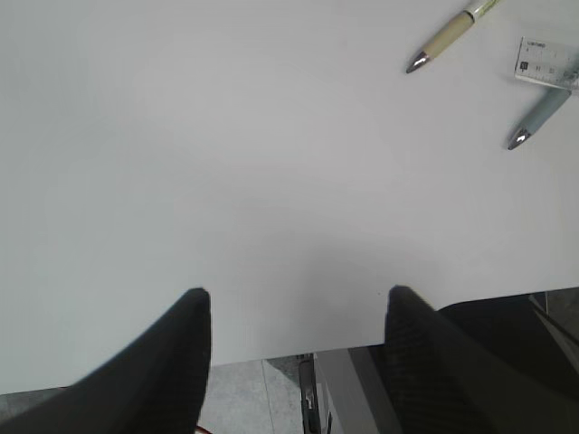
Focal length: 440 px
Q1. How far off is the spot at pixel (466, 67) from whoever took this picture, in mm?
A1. around 319 millimetres

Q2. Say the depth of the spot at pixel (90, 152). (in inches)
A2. around 12.6 inches

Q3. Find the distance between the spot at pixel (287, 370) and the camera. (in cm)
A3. around 114.8 centimetres

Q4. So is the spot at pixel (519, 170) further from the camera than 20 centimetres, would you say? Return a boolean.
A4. true

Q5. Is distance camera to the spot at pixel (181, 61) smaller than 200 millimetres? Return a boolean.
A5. false

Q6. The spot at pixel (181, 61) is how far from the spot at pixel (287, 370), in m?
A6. around 0.990 metres

